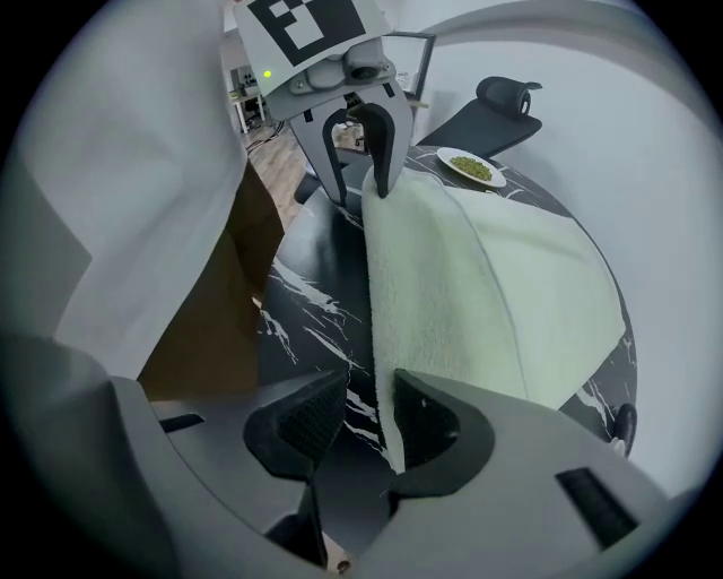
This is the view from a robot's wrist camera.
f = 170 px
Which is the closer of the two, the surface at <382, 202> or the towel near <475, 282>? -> The towel near <475, 282>.
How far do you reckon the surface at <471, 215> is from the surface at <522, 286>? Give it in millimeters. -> 91 millimeters.
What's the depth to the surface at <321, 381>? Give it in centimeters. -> 8.7 centimeters.
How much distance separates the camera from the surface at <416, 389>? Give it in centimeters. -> 7.7 centimeters.
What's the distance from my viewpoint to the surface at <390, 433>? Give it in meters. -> 0.096 meters.
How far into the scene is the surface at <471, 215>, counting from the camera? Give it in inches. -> 6.3 inches.
